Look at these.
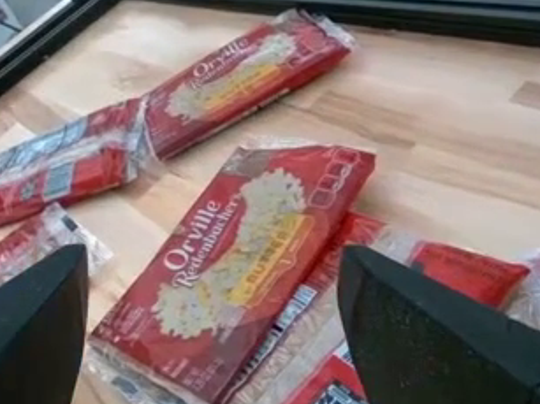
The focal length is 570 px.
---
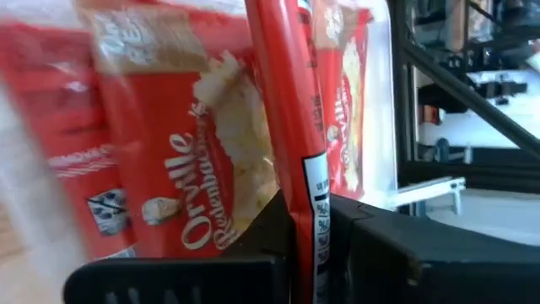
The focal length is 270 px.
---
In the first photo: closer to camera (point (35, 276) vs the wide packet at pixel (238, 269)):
point (35, 276)
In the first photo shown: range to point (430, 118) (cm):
37.1
